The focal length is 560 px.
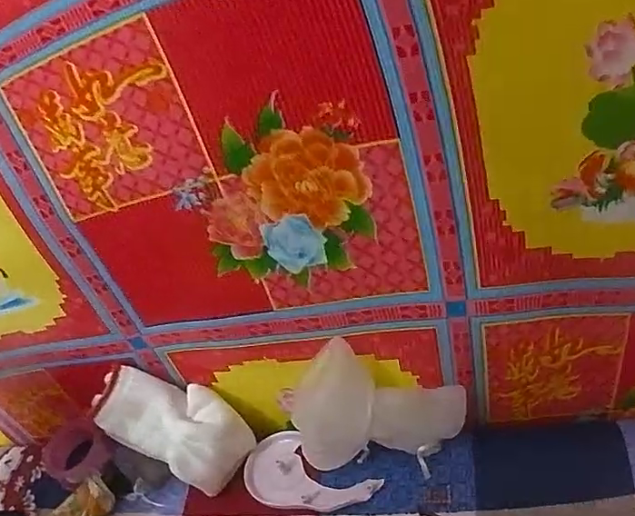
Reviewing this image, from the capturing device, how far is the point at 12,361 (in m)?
0.28

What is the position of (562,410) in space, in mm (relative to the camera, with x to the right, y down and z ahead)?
(120, 66, 245)

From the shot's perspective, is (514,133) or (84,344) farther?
(84,344)

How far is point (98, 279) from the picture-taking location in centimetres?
23.4

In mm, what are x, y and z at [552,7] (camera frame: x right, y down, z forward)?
(70, -78, 146)

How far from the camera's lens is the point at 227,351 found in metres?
0.25

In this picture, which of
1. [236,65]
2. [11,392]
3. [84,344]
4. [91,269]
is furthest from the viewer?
[11,392]

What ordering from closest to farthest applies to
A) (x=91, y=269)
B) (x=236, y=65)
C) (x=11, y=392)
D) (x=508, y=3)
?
(x=508, y=3), (x=236, y=65), (x=91, y=269), (x=11, y=392)

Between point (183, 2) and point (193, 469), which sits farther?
point (193, 469)

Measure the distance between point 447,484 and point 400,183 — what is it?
0.14m

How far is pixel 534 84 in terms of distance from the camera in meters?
0.16

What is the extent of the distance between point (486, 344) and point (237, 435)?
4.91 inches

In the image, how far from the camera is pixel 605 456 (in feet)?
0.73

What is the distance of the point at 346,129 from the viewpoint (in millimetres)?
183

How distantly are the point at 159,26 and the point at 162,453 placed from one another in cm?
19.1

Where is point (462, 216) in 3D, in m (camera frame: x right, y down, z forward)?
(0.051, -0.016, 0.196)

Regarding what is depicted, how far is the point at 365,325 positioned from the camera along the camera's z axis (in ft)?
0.77

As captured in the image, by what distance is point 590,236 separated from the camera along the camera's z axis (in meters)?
0.19

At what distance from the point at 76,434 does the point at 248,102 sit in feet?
0.78

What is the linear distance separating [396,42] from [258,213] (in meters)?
0.08

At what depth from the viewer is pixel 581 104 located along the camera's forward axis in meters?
0.16

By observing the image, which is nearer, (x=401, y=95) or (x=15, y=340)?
(x=401, y=95)

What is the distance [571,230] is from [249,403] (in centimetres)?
17.5
